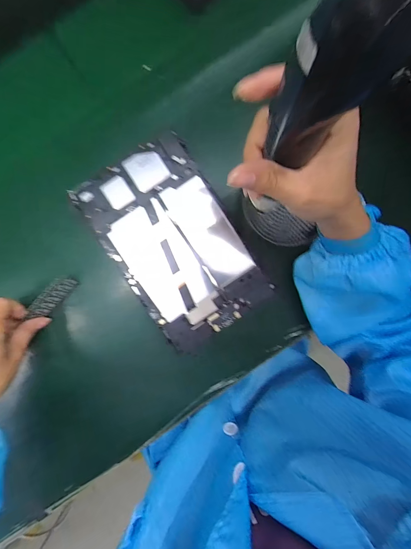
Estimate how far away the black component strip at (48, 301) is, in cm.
32.6
